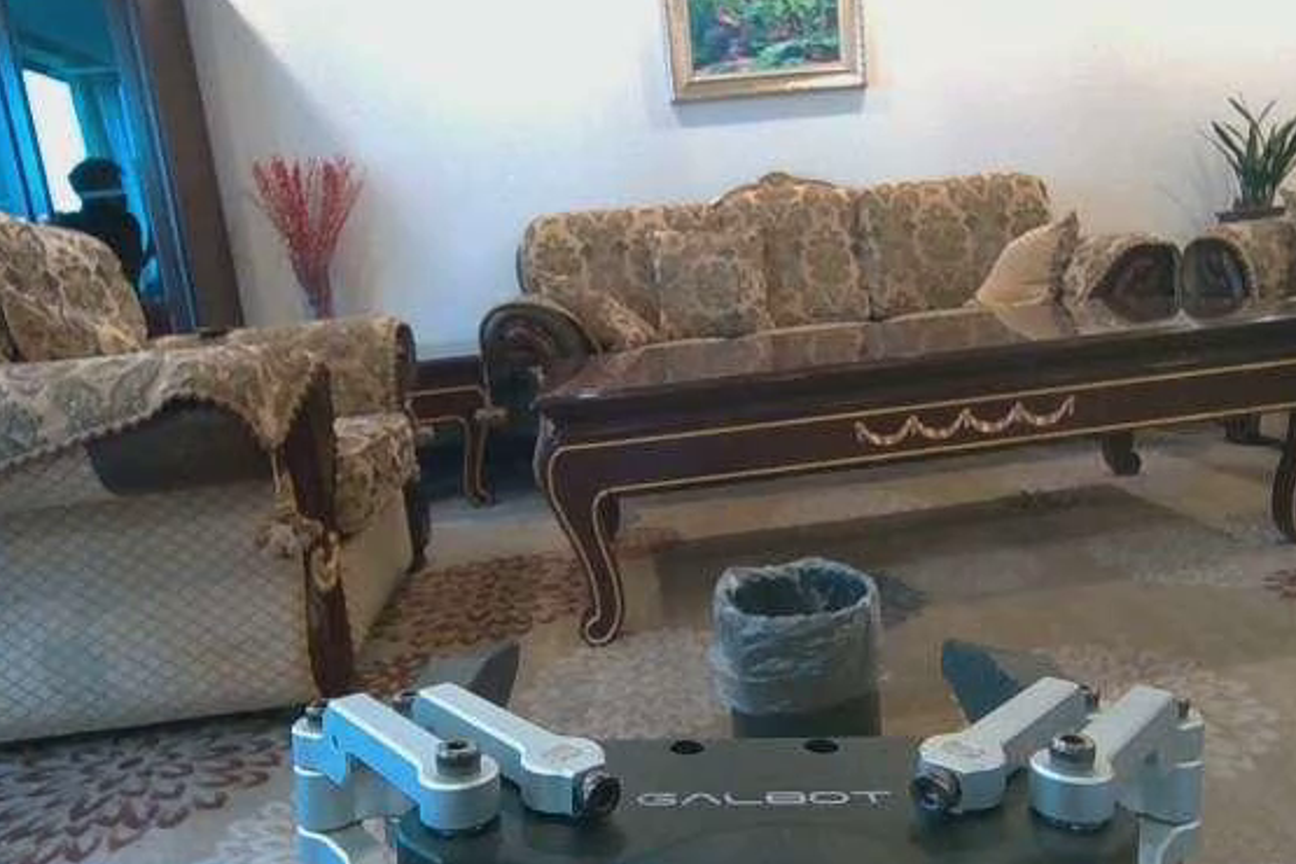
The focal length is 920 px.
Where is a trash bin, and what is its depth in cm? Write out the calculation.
Position in the image: (792, 652)
Edges: (711, 648), (876, 648)
Size in pixels = 876 - 711 = 165 px
Actual size ≈ 22.6 cm
Depth = focal length · actual size / size in pixels = 920 · 22.6 / 165 = 126.0 cm
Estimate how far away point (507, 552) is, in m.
2.554
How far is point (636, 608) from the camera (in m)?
2.036
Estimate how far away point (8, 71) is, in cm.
305.6
